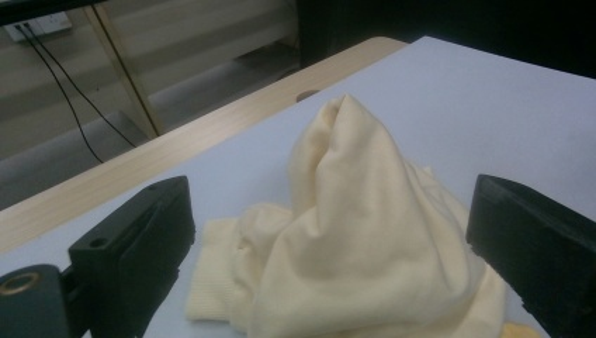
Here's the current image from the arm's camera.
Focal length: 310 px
- Quick one: depth of the spot at pixel 329,288? In cm, please.
- 15.6 centimetres.
- By what amount is the cloth at 366,238 deeper than the spot at pixel 579,221? In cm, please.
- 9.5 centimetres.
- Could you tell me how far apart the spot at pixel 345,273 and the cloth at 366,238 really are? In cm, please.
- 2.1 centimetres.
- Compute the depth of the spot at pixel 568,220 in camera coordinates. In cm, please.
- 6.5 centimetres.
